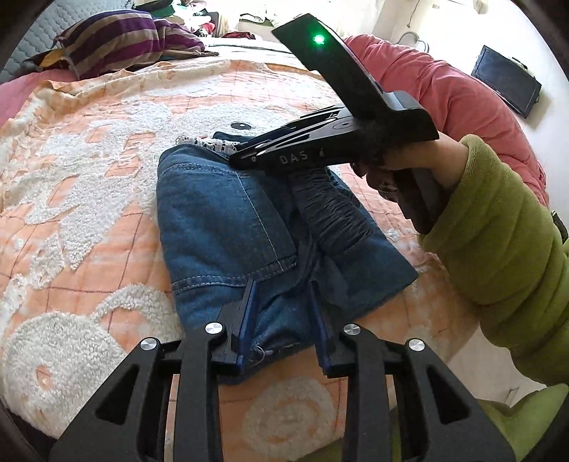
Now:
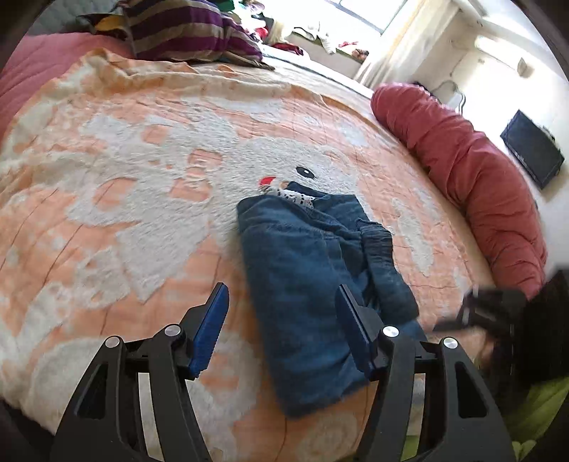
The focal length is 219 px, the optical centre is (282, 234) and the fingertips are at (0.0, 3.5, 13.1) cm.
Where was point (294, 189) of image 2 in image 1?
[217, 138]
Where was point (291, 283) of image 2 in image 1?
[197, 218]
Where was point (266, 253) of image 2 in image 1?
[170, 193]
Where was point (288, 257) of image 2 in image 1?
[195, 194]
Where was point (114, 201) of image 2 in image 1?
[61, 197]
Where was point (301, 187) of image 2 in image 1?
[228, 136]
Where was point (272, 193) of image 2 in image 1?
[188, 142]
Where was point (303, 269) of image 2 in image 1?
[211, 203]
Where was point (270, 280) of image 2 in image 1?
[174, 218]
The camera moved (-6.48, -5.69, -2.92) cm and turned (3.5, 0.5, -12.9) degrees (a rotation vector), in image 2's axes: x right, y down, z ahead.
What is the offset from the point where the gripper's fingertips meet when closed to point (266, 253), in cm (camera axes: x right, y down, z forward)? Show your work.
Same point in image 1: (170, 193)
Lens distortion: too large to triangulate
Estimated depth ≈ 17.5 cm
Right of the camera = (x - centre x) × depth / focal length = (266 - 282) × 17.5 / 219 = -1.3 cm
Down from the camera = (y - centre y) × depth / focal length = (253 - 234) × 17.5 / 219 = 1.5 cm
Offset = (right, down, depth) - fingertips = (-1.3, 1.5, 17.5) - (0.0, 3.5, 13.1) = (-1.3, -2.0, 4.4) cm
Is that point where the fingertips would close? no
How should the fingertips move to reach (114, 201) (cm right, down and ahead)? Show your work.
Same point in image 1: (61, 197)
Lens distortion: too large to triangulate
Estimated depth ≈ 18.6 cm
Right of the camera ≈ -18.5 cm
Down from the camera ≈ -3.7 cm
Offset = (right, down, depth) - fingertips = (-18.5, -3.7, 18.6) - (0.0, 3.5, 13.1) = (-18.5, -7.2, 5.5) cm
Is that point where the fingertips would close? no
